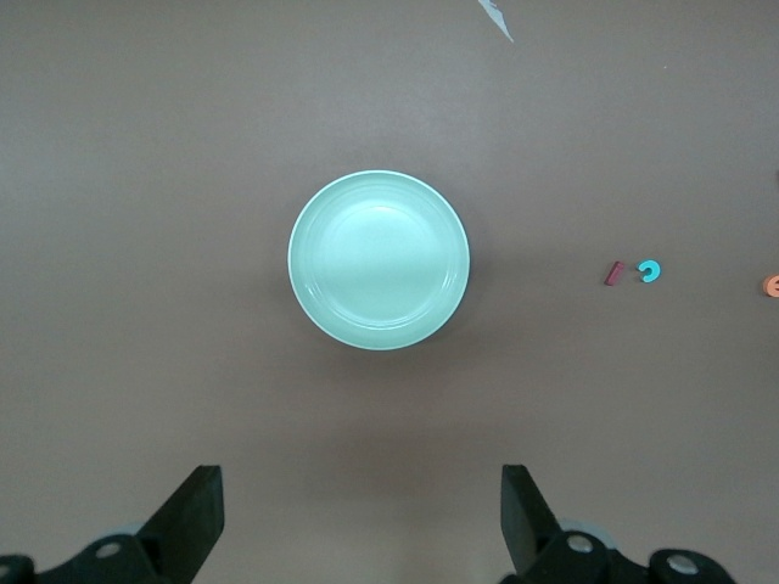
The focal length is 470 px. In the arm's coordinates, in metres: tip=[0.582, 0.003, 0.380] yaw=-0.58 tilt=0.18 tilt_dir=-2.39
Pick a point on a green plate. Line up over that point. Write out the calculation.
Green plate: pixel (380, 260)
Going straight down, the gripper lands at: (398, 264)
Offset right in the picture ≈ -0.021 m
Offset up in the picture ≈ 0.004 m
Picture right, in the arm's axes = (cos(yaw), sin(yaw)) = (cos(-0.58), sin(-0.58)) = (0.836, -0.548)
Picture up, in the arm's axes = (-sin(yaw), cos(yaw)) = (0.548, 0.836)
Move = offset right · picture right + offset up · picture up = -0.021 · (0.836, -0.548) + 0.004 · (0.548, 0.836) = (-0.015, 0.015) m
Goal = tip + move = (0.582, 0.003) + (-0.015, 0.015) = (0.567, 0.018) m
Distance to move = √((-0.015)² + 0.015²) = 0.021 m
Lined up before the move (within 0.02 m)? 0.021 ≥ 0.02, so no
